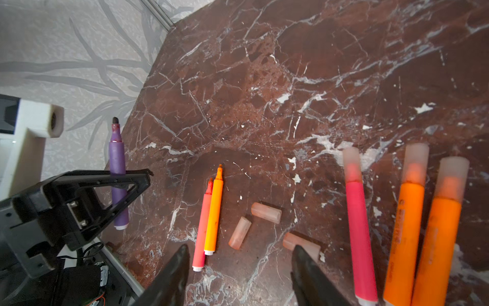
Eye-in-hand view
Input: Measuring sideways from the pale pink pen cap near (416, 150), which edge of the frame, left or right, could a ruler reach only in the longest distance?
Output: left
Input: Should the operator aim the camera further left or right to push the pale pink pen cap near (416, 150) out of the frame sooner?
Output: left
